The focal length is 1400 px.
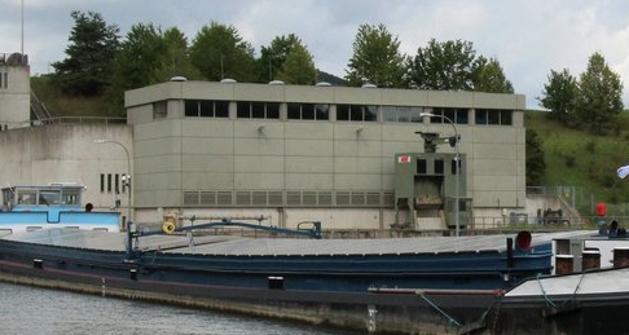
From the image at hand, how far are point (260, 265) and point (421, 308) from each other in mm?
10537

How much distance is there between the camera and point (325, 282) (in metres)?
48.2

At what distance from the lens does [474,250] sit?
140 ft

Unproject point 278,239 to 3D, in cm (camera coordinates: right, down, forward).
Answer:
(-147, 307, 6026)

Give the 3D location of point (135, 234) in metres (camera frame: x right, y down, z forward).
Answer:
(-7.90, 2.97, 63.93)

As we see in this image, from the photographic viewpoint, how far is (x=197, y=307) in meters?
56.5

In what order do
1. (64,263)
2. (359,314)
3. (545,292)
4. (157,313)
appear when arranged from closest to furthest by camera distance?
(545,292) → (359,314) → (157,313) → (64,263)

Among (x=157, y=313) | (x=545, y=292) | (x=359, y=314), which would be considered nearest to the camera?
(x=545, y=292)

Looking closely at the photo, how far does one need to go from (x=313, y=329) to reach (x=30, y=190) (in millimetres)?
36630

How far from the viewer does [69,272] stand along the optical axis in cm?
6740

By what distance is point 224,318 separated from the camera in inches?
2045

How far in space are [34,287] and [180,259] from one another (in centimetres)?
1411

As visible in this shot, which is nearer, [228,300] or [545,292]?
[545,292]

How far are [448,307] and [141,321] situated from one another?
14.4 metres

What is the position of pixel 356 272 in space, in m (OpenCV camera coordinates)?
(1.41, 3.46, 46.51)

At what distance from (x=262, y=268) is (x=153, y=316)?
4.79 m

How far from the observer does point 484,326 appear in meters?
39.6

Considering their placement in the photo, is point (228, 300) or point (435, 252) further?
point (228, 300)

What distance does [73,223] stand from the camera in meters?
76.9

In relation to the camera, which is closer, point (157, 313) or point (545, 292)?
point (545, 292)

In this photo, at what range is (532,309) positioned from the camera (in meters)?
37.9

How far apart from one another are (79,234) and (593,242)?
39.1m

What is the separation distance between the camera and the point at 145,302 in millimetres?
59749
